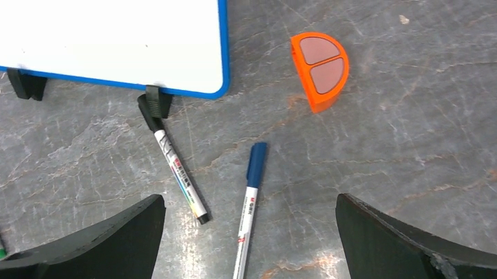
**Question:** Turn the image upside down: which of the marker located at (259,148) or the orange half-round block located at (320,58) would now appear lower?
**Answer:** the orange half-round block

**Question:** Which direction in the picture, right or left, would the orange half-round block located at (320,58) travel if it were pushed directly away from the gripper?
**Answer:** right

